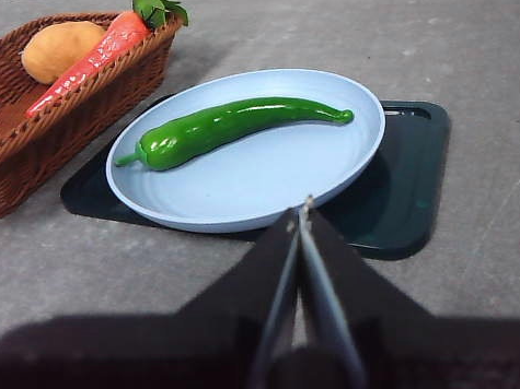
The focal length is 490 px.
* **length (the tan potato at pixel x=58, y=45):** 7.9 cm
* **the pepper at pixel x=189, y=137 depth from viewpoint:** 36.7 cm
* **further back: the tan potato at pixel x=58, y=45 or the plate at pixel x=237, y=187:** the tan potato
